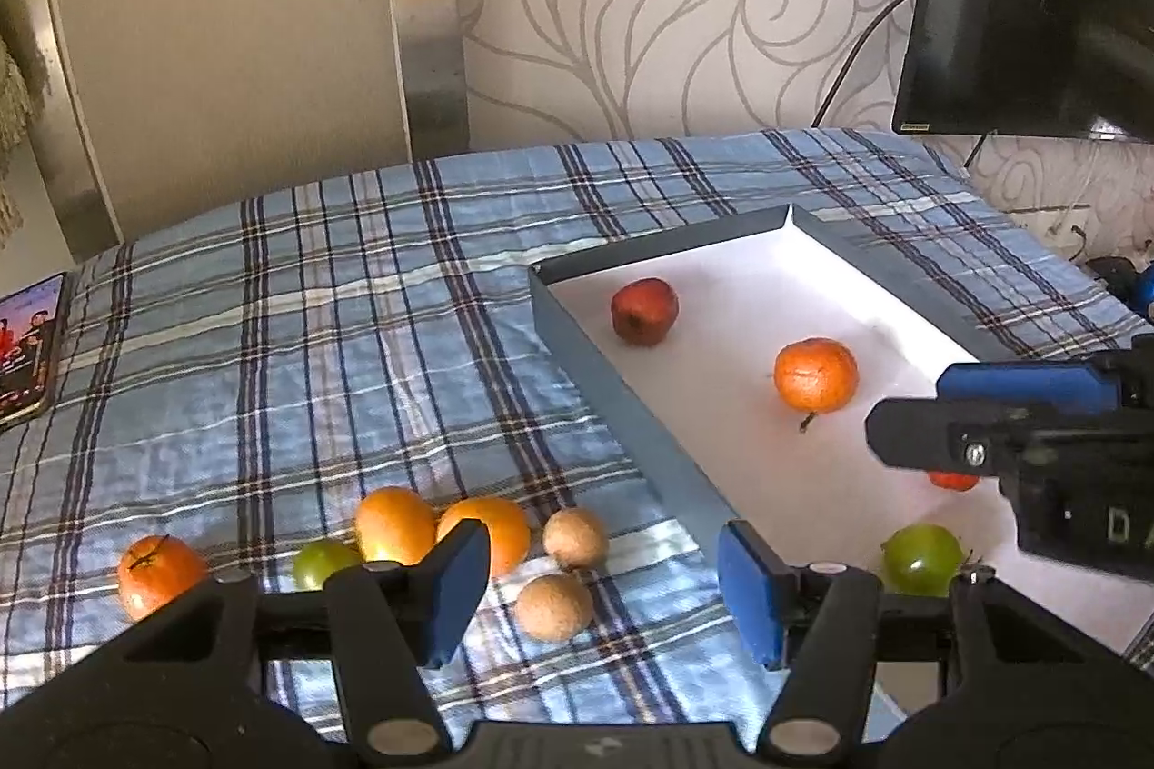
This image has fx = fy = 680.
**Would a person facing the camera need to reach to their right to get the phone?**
yes

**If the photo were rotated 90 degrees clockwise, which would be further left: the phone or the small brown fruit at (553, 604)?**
the small brown fruit

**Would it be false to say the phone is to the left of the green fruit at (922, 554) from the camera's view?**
no

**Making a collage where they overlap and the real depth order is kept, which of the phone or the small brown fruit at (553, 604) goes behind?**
the phone

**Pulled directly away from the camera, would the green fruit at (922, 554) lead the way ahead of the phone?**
no

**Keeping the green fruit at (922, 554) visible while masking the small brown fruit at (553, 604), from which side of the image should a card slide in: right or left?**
left

